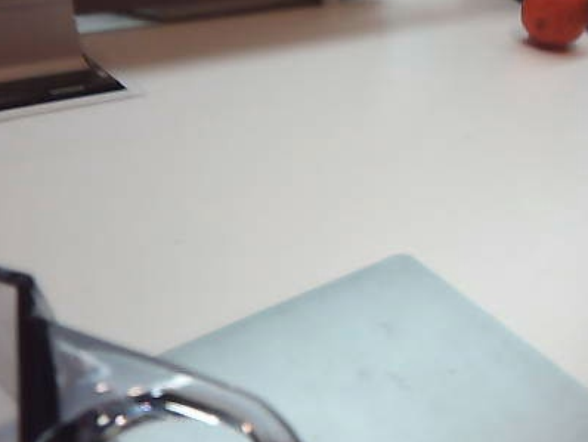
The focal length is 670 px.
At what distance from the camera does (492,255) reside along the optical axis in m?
0.42

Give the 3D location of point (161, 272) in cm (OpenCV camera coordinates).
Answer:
(-7.4, 3.0, 39.1)

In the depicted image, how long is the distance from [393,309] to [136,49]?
1.464ft

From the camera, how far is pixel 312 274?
0.40m

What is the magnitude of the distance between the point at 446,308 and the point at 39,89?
1.333ft

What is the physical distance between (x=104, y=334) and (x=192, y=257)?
0.248ft

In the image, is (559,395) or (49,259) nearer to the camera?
(559,395)

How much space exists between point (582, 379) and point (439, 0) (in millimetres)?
710

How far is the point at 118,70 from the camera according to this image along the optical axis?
2.080ft

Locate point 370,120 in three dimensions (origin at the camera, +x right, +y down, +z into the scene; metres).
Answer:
(0.066, -0.087, 0.583)

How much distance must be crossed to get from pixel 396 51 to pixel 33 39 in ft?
1.16

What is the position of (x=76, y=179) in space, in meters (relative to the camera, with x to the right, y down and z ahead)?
(-0.143, -0.026, 0.471)

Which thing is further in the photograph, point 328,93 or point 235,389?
point 328,93

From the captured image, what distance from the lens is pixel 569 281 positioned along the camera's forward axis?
1.311 feet

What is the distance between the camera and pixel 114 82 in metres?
0.61

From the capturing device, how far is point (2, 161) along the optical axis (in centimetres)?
48.5

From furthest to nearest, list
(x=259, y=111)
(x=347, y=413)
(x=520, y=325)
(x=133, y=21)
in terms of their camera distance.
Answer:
(x=133, y=21)
(x=259, y=111)
(x=520, y=325)
(x=347, y=413)

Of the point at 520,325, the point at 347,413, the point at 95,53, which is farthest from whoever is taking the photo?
the point at 95,53

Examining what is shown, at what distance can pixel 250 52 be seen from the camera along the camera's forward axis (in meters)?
0.70

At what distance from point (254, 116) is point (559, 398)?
362mm

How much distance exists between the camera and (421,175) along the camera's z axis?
50.5 centimetres

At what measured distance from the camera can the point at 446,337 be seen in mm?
322

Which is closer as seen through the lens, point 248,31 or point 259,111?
point 259,111
